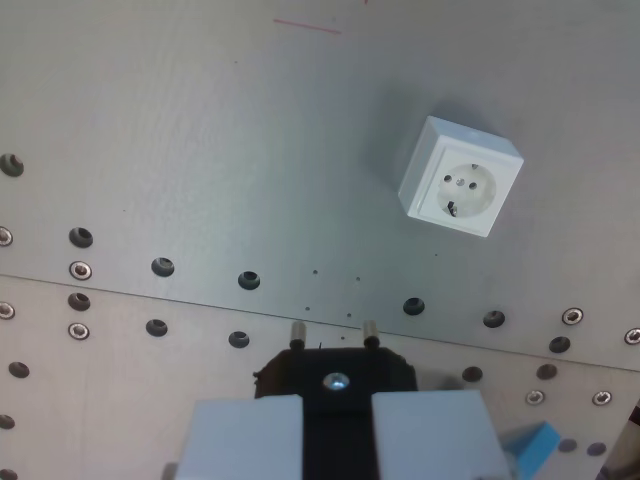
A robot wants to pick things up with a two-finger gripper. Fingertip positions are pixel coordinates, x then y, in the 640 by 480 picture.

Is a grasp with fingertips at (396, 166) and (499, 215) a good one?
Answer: Yes

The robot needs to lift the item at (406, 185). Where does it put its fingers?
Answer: [[403, 150], [511, 191]]

